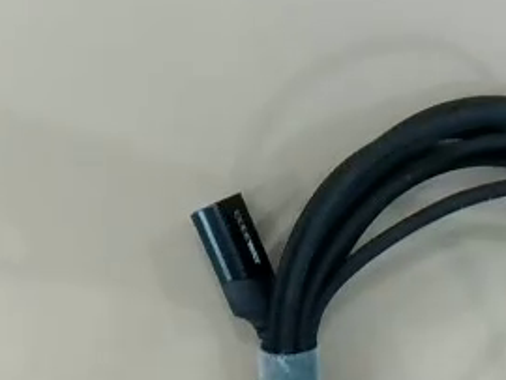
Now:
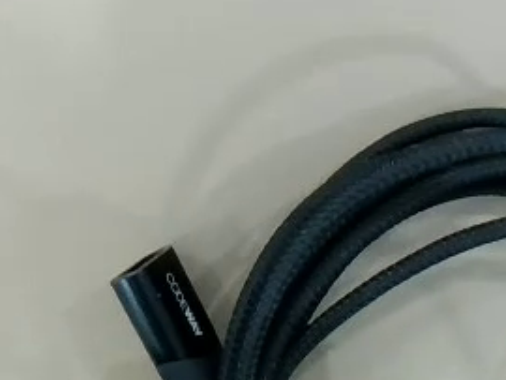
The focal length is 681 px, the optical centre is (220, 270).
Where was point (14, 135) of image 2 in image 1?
[119, 99]
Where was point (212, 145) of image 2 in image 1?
[276, 114]
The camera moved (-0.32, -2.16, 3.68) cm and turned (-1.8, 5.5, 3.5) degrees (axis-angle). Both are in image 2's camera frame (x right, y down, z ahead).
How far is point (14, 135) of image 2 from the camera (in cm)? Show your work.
Same point in image 1: (119, 99)
Lens distortion: too large to triangulate
Depth by eye ≈ 14.3 cm
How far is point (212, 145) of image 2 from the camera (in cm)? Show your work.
Same point in image 1: (276, 114)
Lens distortion: small
With the camera's turn undone = (276, 114) rotated by (1.8, -5.5, -3.5) degrees = (200, 91)
Shift in y = 91 − 145 = -54 px
Pixels from centre = 91 − 270 = -179 px
Depth = (focal length × move down − pixels from centre × move ahead) ÷ shift = (681 × (-2.16) − (-179) × 3.68) ÷ (-54) = (-1470.96 − (-658.72)) ÷ (-54) = -812.24 ÷ (-54) = 15.0 cm
